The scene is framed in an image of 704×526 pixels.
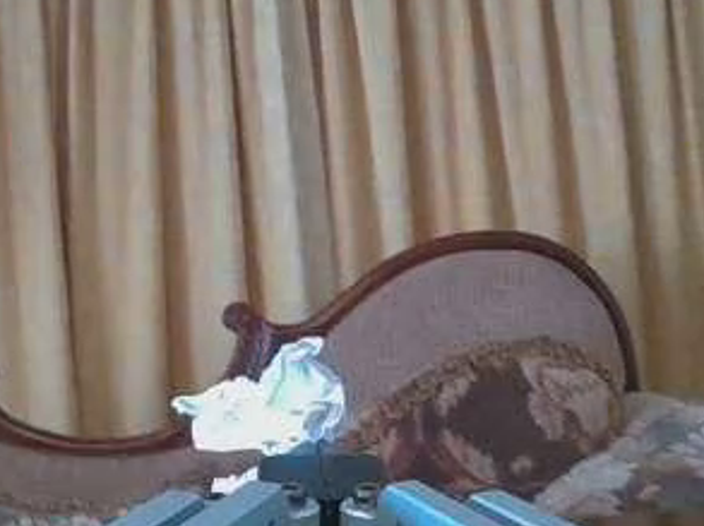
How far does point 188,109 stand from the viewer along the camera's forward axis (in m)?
2.512

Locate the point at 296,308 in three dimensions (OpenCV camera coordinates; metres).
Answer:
(-0.147, 0.118, 2.449)

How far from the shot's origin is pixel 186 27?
2514 millimetres

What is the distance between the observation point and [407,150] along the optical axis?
8.415 feet

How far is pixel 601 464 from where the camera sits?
148.8 centimetres

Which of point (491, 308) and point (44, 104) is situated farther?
point (44, 104)

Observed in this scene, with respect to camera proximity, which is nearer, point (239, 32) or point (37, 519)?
point (37, 519)

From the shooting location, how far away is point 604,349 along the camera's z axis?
1.975 m

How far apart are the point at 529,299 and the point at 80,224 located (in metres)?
1.228

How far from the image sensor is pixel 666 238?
8.596 feet

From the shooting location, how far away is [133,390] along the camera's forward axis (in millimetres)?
2491

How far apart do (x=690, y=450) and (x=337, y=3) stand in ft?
5.108

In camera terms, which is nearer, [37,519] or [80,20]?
[37,519]

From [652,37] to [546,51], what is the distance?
29.0cm

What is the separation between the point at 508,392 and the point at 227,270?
99.8 centimetres

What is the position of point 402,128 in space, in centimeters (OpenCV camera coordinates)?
(13.2, -36.4, 255.9)

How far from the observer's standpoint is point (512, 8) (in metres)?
2.601

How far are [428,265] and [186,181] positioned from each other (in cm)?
82.4

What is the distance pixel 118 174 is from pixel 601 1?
1388mm

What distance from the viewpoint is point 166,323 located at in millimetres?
2493

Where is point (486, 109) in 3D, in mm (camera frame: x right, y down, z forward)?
(362, -420, 2598)
